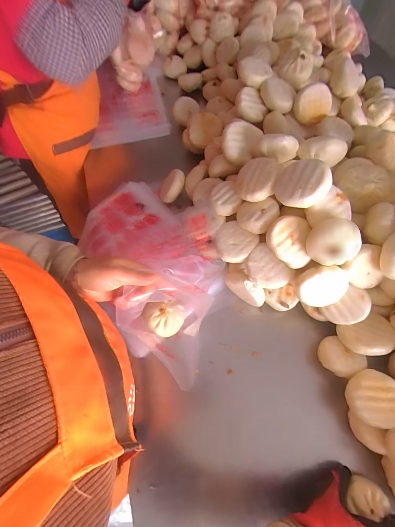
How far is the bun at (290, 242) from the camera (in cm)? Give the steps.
Edges: (292, 215), (292, 269)
Actual size ≈ 8.9 cm
Size in pixels = 269 - 215 = 54 px
Focal length ≈ 250 px
Distance = focal length × actual size / size in pixels = 250 × 8.9 / 54 = 41.2 cm
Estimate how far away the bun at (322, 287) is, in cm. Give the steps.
Edges: (297, 286), (348, 286)
Actual size ≈ 8.6 cm
Size in pixels = 348 - 297 = 51 px
Distance = focal length × actual size / size in pixels = 250 × 8.6 / 51 = 42.2 cm
